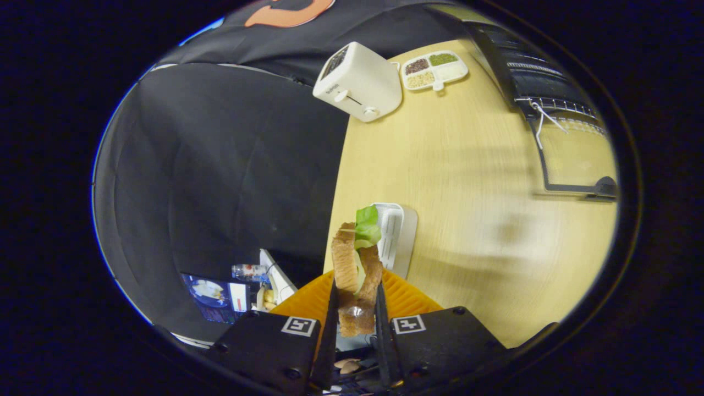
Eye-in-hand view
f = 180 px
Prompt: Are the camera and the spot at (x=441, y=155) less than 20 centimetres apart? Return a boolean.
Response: False

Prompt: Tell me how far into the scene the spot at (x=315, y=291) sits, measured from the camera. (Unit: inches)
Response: 3.9 inches.

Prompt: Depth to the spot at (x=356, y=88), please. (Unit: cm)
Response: 25.6 centimetres, roughly.

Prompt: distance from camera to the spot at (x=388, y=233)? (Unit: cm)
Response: About 28.8 centimetres from the camera.

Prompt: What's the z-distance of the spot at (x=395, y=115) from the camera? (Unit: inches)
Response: The spot at (x=395, y=115) sits about 13.3 inches away.

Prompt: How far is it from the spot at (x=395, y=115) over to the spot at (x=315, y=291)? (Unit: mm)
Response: approx 385 millimetres

